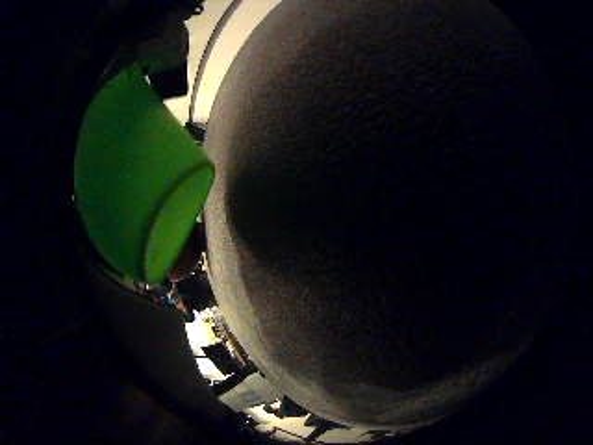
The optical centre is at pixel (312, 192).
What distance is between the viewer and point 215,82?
0.52 m
